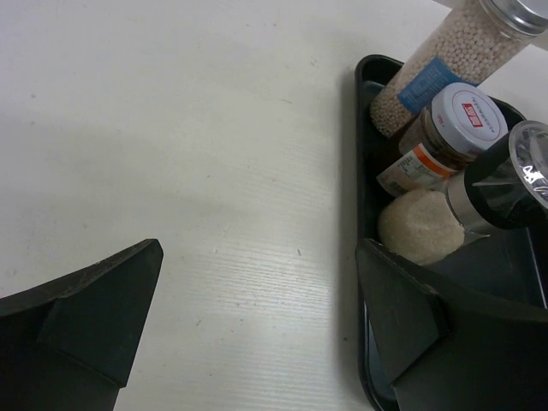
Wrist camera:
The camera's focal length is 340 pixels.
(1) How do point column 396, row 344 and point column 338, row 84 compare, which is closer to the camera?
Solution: point column 396, row 344
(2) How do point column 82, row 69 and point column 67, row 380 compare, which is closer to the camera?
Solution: point column 67, row 380
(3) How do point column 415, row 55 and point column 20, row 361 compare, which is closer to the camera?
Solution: point column 20, row 361
